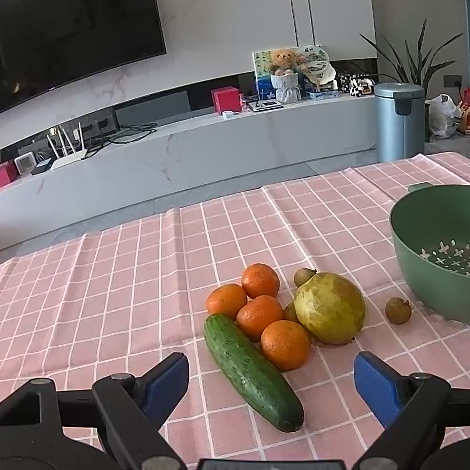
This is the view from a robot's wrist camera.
Which direction, right or left, would you tug the yellow-green pear at column 330, row 308 to get it farther from the middle of the image? Answer: right
If the yellow-green pear at column 330, row 308 is towed to the left on screen, is it being pulled toward the cucumber at column 252, row 371? Answer: yes
